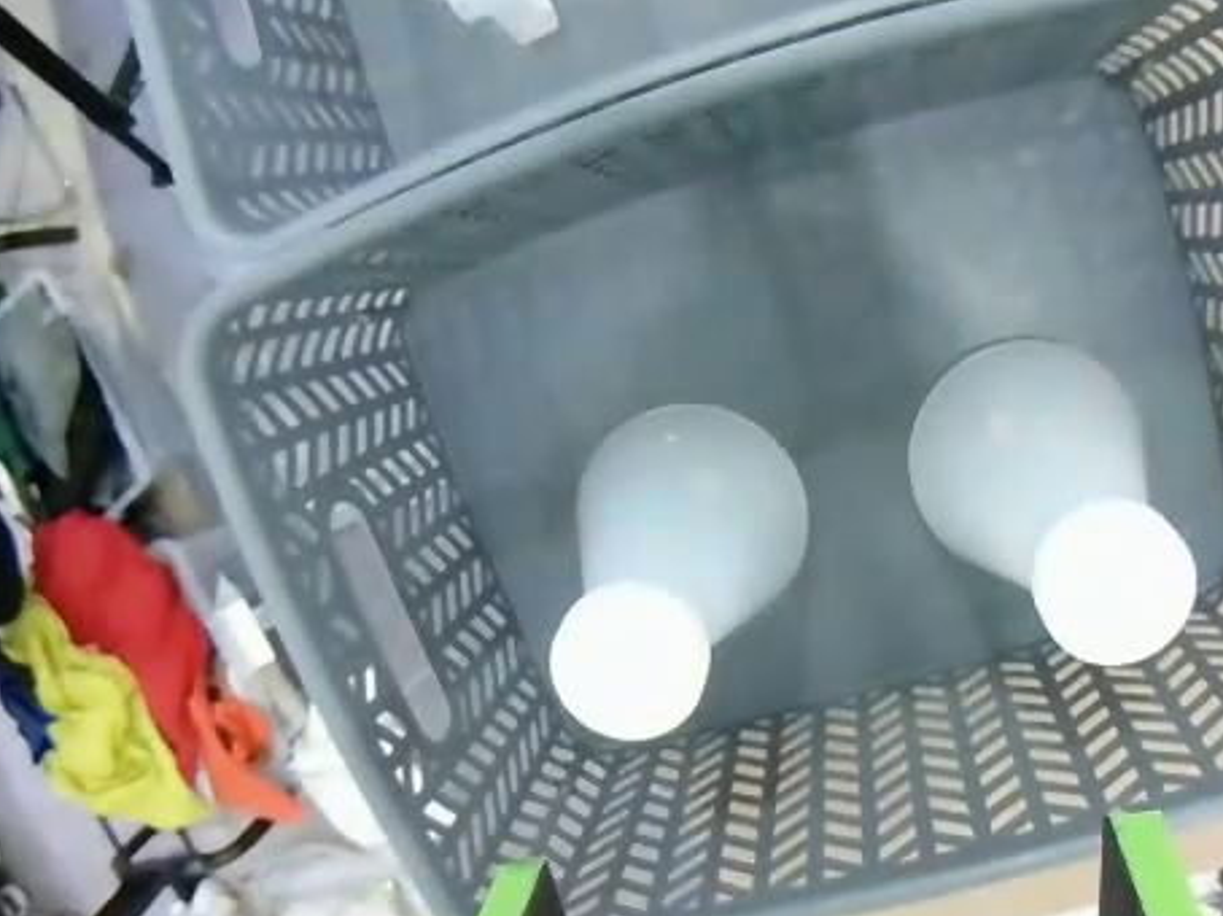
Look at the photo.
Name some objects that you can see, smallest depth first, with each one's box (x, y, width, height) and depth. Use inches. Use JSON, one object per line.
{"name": "white plastic bottle", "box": [908, 339, 288, 326], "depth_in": 10.4}
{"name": "white plastic bottle", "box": [550, 404, 258, 337], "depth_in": 11.0}
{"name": "yellow cloth", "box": [0, 593, 210, 237], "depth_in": 47.0}
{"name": "red cloth", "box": [32, 512, 178, 269], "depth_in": 47.1}

